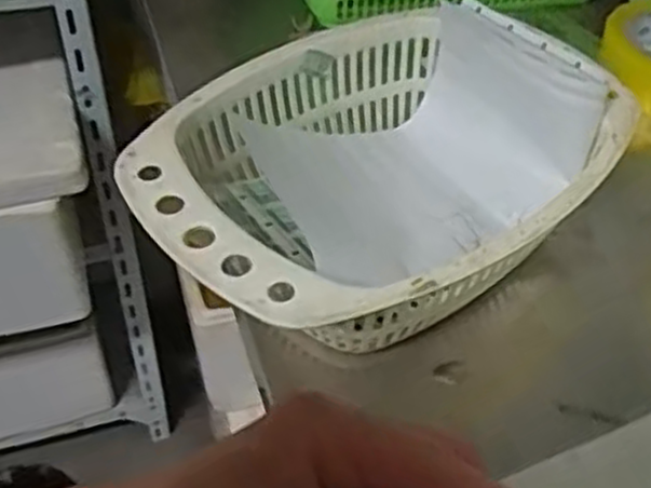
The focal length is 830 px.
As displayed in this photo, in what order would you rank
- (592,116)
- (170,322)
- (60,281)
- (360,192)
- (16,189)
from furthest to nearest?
(170,322) → (60,281) → (16,189) → (360,192) → (592,116)

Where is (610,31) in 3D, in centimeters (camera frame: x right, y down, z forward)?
(24.4, -18.2, 70.2)

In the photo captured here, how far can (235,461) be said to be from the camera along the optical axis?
0.256 metres

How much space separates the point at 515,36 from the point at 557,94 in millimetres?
51

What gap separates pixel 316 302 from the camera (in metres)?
0.408

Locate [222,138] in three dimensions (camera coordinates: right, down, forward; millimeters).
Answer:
(-65, -67, 550)

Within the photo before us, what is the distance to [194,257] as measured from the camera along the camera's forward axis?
0.424 m

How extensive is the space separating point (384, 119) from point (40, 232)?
1.762ft

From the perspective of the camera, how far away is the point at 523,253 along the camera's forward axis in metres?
0.521

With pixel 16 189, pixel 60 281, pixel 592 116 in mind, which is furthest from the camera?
pixel 60 281

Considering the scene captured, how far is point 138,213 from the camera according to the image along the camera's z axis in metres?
0.440

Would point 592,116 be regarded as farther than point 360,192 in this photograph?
No

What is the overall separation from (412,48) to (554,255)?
0.183 meters

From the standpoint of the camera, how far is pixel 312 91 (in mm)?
583

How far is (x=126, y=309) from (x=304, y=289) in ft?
3.070

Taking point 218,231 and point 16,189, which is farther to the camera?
point 16,189

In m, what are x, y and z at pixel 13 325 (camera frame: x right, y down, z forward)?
(-0.380, 0.101, 1.070)

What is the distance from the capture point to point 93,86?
1033 millimetres

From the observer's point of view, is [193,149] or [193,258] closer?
[193,258]

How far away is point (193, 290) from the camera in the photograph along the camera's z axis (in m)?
1.016

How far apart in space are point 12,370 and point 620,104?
1.077 metres

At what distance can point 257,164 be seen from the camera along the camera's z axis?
1.878 ft

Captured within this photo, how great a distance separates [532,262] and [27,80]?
75.1 cm
